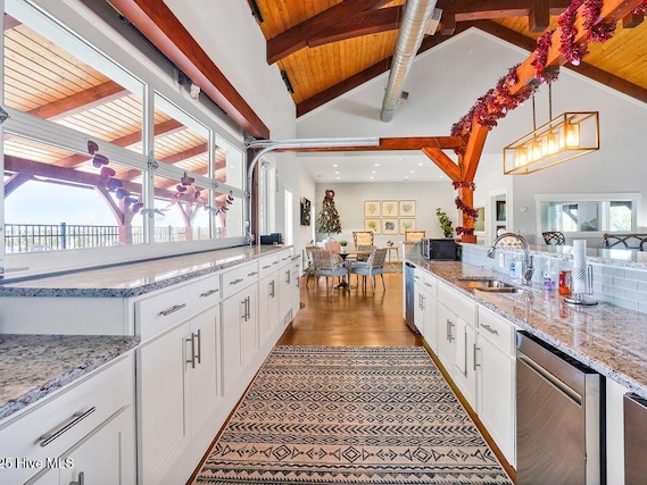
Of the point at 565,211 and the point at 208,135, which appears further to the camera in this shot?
the point at 565,211

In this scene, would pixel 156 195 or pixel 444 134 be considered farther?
pixel 444 134

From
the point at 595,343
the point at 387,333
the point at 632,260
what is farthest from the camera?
the point at 387,333

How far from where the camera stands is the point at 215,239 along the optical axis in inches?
129

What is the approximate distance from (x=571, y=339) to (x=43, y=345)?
5.47 ft

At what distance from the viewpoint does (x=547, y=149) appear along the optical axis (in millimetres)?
3824

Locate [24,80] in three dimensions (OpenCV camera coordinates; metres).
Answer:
(-1.27, -0.69, 1.43)

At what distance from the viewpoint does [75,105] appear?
1728 mm

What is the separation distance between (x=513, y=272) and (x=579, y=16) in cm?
195

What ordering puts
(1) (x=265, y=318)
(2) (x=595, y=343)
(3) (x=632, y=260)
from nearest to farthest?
(2) (x=595, y=343) < (3) (x=632, y=260) < (1) (x=265, y=318)

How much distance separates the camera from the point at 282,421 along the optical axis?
2.04 m

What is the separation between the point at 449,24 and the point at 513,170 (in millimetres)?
2336

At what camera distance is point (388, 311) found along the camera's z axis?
4661 millimetres

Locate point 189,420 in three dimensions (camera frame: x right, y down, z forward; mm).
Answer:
(-614, 818, 1521)

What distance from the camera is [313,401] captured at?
89.4 inches

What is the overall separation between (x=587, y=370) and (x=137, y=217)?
238cm

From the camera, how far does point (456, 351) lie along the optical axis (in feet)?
7.01

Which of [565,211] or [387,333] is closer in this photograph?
[387,333]

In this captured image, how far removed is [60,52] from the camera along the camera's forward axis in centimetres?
166

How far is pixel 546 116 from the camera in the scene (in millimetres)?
6852

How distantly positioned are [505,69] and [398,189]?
17.6 ft

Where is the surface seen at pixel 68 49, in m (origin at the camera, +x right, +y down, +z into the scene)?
(-1.29, -0.98, 1.70)

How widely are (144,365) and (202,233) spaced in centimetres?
202
